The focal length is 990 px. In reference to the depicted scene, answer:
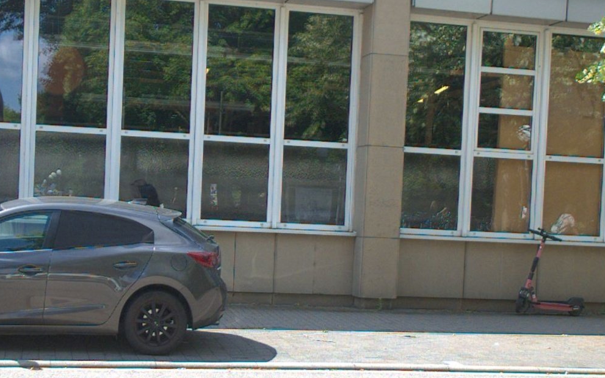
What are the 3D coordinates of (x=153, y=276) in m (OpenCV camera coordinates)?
(-1.48, 0.82, 9.69)

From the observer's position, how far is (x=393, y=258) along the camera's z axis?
1425 cm

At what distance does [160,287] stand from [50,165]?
14.2ft

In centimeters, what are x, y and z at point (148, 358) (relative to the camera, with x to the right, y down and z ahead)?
(-152, 159, 959)

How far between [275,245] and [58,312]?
5.09m

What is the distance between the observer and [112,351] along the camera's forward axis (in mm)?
9800

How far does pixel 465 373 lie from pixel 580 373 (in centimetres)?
135

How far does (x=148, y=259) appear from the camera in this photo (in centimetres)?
963

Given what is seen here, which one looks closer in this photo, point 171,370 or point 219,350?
point 171,370

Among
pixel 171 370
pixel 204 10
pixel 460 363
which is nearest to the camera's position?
pixel 171 370

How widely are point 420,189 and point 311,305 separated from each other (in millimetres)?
2928

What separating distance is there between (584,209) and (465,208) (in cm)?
202

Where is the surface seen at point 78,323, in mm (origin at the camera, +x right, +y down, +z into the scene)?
(-2213, 1265, 9571)

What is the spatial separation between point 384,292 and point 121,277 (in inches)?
215

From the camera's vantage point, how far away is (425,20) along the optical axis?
586 inches

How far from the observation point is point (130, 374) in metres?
8.87

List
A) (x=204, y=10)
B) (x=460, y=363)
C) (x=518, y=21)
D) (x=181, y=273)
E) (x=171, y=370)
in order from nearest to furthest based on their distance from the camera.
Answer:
(x=171, y=370), (x=181, y=273), (x=460, y=363), (x=204, y=10), (x=518, y=21)

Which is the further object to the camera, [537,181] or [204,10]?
[537,181]

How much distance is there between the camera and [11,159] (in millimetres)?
13370

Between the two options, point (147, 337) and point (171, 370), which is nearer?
point (171, 370)

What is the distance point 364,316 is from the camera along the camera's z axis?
1342 centimetres

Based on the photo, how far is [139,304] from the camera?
9.71 metres

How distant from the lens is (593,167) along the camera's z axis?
1567 cm
